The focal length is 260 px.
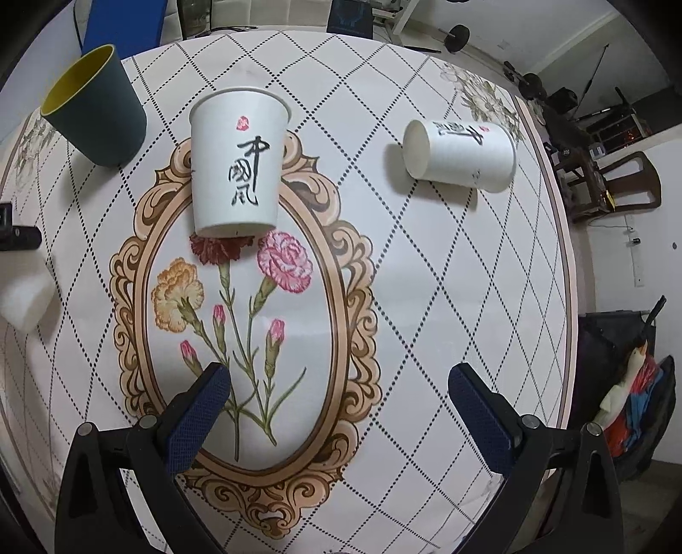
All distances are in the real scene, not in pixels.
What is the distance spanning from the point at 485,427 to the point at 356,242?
0.519 ft

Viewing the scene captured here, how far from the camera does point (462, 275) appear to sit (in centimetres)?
22.3

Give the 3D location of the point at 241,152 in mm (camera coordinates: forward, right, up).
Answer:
(126, -55, 77)

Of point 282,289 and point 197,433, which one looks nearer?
point 197,433

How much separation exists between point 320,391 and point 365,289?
85mm

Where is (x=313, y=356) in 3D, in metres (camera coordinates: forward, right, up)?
(0.188, -0.018, -0.049)

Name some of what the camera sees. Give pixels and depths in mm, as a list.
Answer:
- tablecloth (426, 298): 212 mm

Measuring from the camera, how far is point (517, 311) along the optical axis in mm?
239

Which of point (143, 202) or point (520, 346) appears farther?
point (520, 346)

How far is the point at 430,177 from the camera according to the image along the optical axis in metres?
0.196

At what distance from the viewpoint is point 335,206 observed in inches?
7.86

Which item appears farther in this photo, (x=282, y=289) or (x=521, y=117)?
(x=521, y=117)

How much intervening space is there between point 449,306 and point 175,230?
9.24 inches

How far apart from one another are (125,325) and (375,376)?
0.204 meters

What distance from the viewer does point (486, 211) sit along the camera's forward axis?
9.35 inches

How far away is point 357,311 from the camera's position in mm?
198

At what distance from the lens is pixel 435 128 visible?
0.167 meters

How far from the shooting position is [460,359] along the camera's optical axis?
0.712 feet
